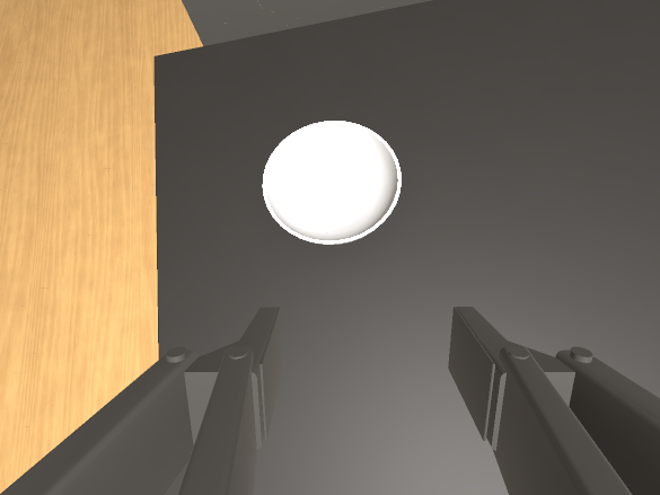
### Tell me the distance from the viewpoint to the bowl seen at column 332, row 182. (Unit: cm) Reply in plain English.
From the lens, the bowl seen at column 332, row 182 is about 37.6 cm away.

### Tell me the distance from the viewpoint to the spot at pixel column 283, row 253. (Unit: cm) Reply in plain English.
From the lens, the spot at pixel column 283, row 253 is about 35.9 cm away.

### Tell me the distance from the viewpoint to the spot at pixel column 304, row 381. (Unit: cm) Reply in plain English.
From the lens, the spot at pixel column 304, row 381 is about 32.1 cm away.

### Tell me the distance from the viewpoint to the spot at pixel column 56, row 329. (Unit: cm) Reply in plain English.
From the lens, the spot at pixel column 56, row 329 is about 101.8 cm away.

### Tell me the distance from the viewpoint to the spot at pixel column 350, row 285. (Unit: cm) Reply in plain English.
From the lens, the spot at pixel column 350, row 285 is about 34.4 cm away.

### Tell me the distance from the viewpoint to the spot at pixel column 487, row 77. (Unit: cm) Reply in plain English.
From the lens, the spot at pixel column 487, row 77 is about 40.8 cm away.

